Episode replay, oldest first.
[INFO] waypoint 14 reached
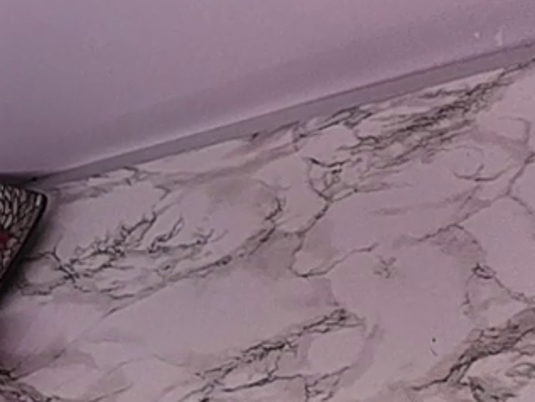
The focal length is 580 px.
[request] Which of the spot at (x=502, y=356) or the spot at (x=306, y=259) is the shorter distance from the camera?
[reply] spot at (x=502, y=356)
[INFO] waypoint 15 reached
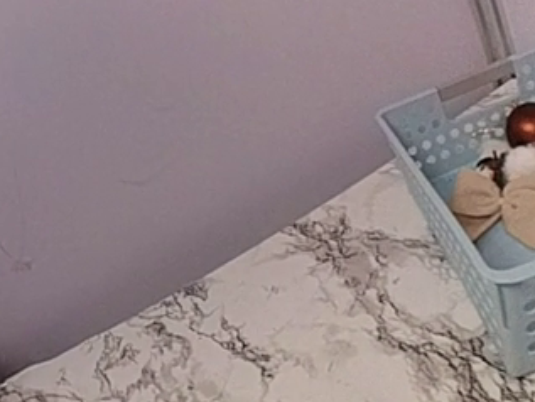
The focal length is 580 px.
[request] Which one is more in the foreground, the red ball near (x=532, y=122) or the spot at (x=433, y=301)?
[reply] spot at (x=433, y=301)
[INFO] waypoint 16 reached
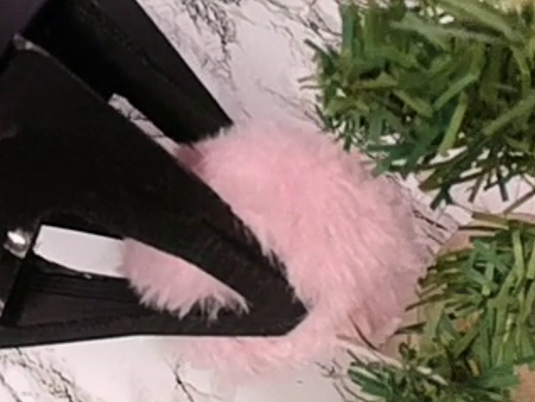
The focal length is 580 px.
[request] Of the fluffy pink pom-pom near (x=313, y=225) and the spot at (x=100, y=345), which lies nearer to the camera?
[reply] fluffy pink pom-pom near (x=313, y=225)
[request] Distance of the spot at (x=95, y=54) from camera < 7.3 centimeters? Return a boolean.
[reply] False
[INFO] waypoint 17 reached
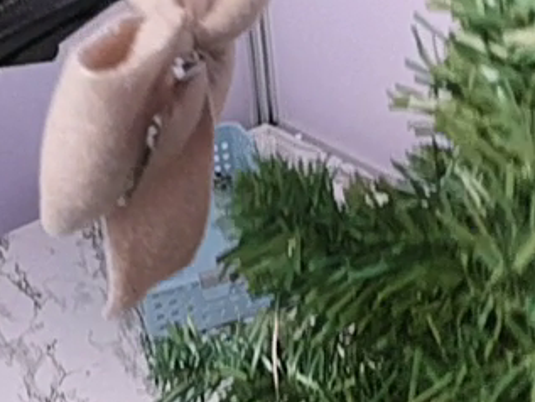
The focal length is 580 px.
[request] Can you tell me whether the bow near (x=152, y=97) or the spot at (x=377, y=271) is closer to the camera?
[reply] bow near (x=152, y=97)
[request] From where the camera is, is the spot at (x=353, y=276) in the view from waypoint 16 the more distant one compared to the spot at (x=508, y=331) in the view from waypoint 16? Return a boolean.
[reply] False
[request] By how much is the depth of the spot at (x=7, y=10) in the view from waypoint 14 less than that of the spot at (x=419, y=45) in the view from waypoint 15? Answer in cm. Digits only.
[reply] 26.7
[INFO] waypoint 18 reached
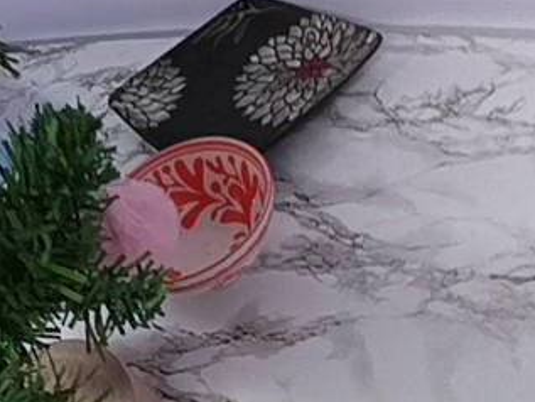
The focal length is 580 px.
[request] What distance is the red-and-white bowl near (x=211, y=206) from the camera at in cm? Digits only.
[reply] 39.9
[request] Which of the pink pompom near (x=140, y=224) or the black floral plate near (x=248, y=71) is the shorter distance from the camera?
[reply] pink pompom
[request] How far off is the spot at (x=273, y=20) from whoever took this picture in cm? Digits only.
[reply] 54.1
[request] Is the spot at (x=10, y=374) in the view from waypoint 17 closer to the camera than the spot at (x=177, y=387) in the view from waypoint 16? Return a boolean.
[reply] False
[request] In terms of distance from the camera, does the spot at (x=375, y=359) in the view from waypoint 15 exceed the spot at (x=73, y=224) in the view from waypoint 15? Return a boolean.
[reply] False
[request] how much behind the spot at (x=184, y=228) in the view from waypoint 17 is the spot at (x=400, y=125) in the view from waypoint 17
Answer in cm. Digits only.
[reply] 64.2
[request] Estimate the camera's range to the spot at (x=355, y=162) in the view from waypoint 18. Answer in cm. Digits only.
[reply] 41.2
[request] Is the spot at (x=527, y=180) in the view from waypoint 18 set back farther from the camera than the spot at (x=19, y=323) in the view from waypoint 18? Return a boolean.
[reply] True
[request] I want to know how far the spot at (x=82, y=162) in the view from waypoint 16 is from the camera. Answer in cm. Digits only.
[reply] 8.3
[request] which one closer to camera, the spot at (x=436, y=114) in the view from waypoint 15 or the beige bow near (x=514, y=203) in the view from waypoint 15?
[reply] beige bow near (x=514, y=203) in the view from waypoint 15
